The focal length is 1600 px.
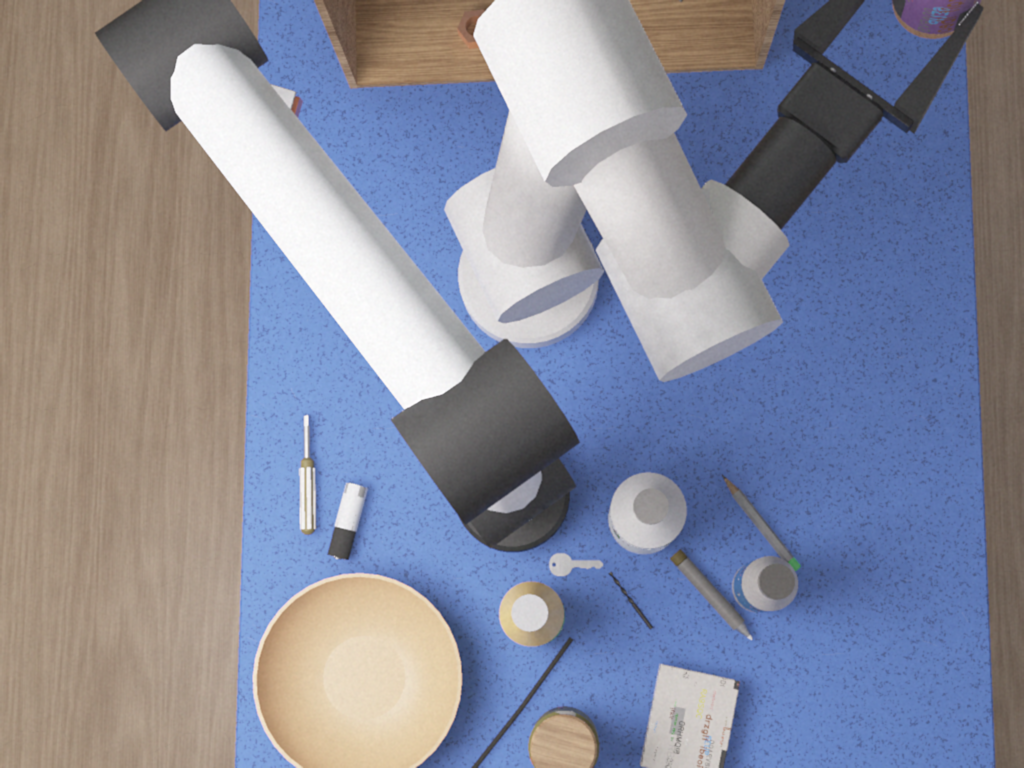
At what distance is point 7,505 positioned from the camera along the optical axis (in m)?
2.163

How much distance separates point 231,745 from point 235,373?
19.55 inches

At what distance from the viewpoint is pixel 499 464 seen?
976 millimetres

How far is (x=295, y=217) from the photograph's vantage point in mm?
1044

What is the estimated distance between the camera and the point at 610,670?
1480 millimetres

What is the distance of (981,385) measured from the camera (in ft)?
7.006

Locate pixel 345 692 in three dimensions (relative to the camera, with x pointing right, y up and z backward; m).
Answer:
(-0.155, -0.287, -1.482)

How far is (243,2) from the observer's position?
7.425 ft

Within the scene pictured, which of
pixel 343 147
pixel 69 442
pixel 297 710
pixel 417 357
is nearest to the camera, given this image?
pixel 417 357

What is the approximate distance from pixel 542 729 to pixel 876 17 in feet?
2.504

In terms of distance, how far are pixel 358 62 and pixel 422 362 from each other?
0.658 m

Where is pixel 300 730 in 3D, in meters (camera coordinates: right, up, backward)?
(-0.194, -0.317, -1.462)

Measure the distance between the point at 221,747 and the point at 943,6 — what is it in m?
1.389

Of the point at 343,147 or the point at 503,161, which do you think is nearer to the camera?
the point at 503,161

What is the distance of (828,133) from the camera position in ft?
3.871

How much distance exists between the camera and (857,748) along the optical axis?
1460 millimetres

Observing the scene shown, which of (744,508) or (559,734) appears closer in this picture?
(559,734)
